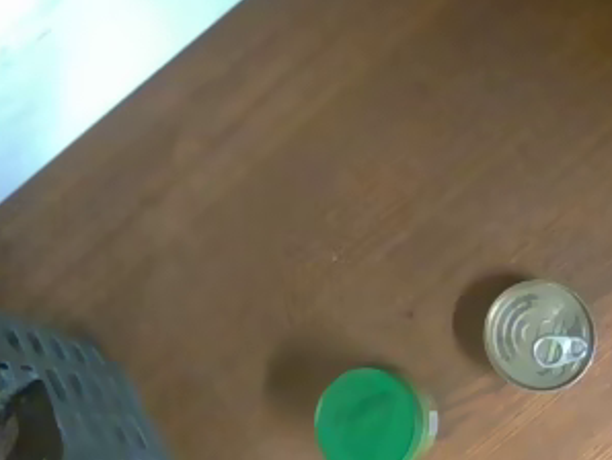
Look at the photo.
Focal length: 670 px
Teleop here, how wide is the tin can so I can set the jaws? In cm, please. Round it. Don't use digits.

Seven centimetres.

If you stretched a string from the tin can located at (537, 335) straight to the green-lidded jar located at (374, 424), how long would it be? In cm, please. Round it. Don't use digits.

Thirteen centimetres.

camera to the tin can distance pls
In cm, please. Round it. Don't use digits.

Forty-six centimetres.

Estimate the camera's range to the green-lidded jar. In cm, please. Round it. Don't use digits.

Forty-one centimetres.

